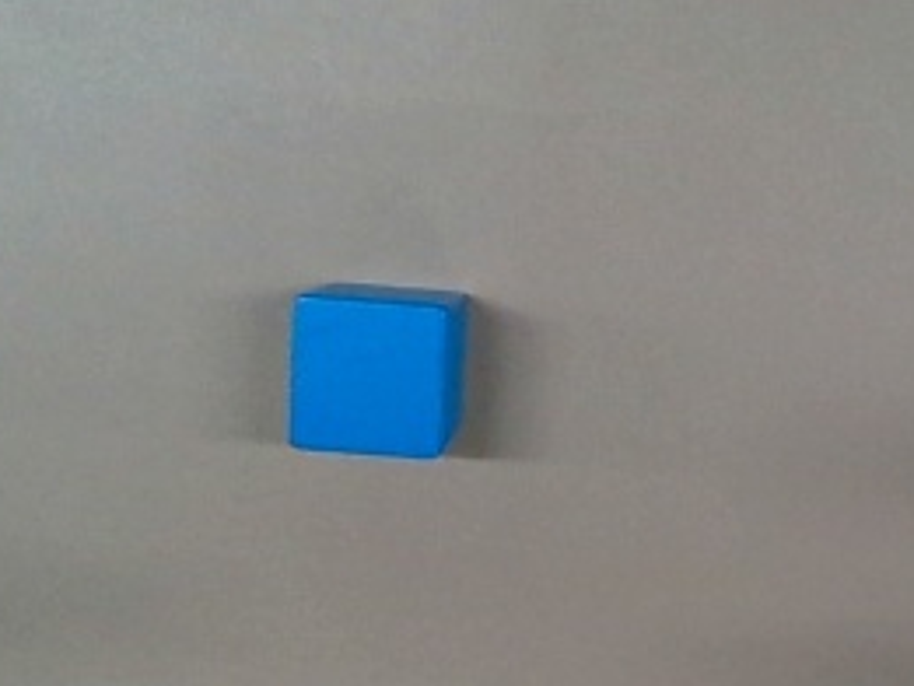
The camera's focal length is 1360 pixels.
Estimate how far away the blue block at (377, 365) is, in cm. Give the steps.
Physical span ≈ 5.2 cm
Endpoints: (373, 452), (382, 287)
Apparent span = sqrt((382 - 373)^2 + (452 - 287)^2) = 165 px
Distance = focal length * physical span / apparent span = 1360 * 5.2 / 165 = 42.9 cm
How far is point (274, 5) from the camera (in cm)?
44.6
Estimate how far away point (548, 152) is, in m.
0.46
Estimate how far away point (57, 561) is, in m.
0.49
